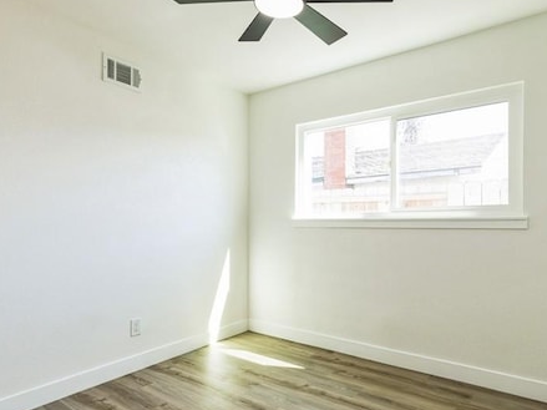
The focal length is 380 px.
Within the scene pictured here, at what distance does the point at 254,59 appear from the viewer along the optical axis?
3115mm

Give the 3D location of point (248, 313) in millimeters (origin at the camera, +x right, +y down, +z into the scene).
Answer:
(-255, 1140, 3905)

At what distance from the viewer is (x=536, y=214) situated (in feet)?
7.61

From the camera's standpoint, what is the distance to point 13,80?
2.33 m

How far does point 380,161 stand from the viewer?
3.16 m

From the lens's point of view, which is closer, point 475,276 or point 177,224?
point 475,276

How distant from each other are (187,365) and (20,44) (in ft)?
8.07

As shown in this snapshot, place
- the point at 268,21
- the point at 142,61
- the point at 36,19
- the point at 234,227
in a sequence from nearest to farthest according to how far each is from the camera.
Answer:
the point at 268,21 → the point at 36,19 → the point at 142,61 → the point at 234,227

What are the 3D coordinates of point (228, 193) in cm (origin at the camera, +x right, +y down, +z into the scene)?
(-43, -10, 372)

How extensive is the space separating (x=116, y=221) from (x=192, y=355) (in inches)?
51.6

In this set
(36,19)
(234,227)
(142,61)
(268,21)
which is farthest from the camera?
(234,227)

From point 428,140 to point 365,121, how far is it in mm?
574

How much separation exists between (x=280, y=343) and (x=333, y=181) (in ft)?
5.22

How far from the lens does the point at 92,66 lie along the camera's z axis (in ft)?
8.90

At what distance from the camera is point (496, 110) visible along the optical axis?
258 cm

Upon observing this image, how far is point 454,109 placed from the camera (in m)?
2.74

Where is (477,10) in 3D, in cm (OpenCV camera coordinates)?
(128, -121, 234)

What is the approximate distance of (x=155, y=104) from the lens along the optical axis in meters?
3.09

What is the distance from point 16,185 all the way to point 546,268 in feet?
10.8

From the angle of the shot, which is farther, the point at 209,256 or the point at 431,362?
the point at 209,256

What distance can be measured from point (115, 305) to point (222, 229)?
1199 mm

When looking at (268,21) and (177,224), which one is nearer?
(268,21)

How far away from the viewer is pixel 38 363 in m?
2.36
